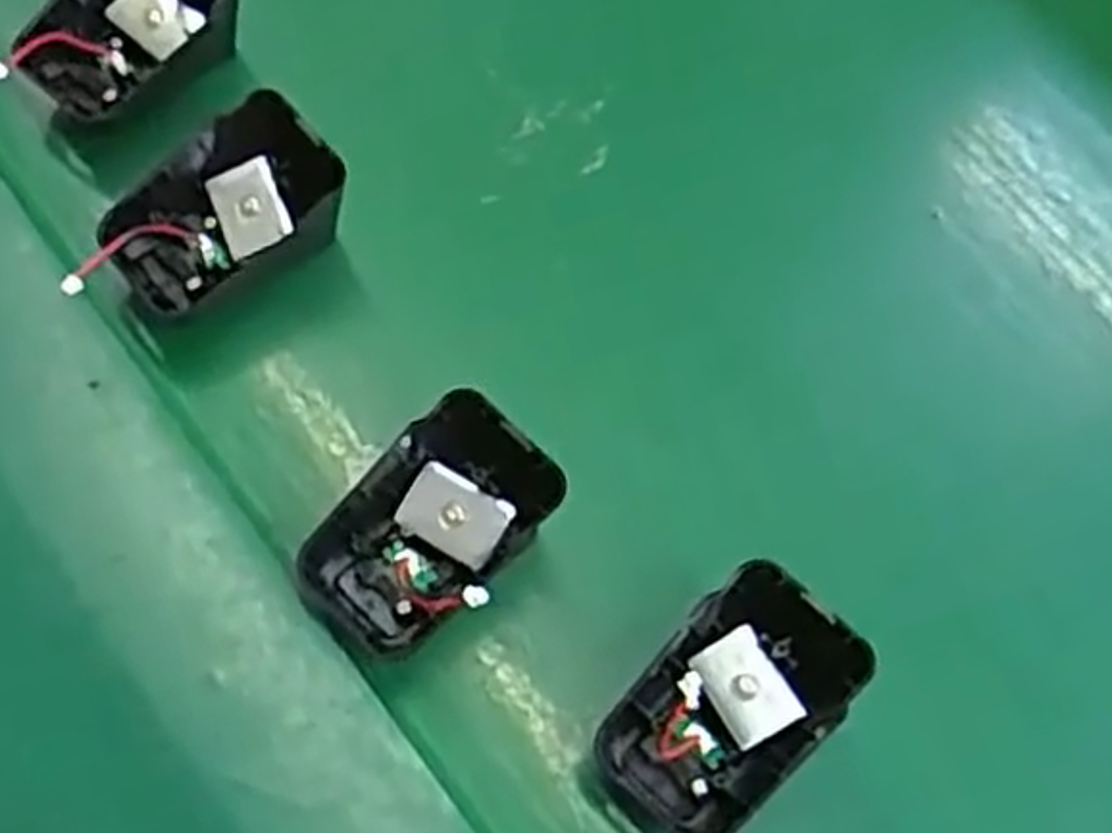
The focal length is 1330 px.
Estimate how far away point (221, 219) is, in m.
0.39
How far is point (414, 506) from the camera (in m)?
0.34
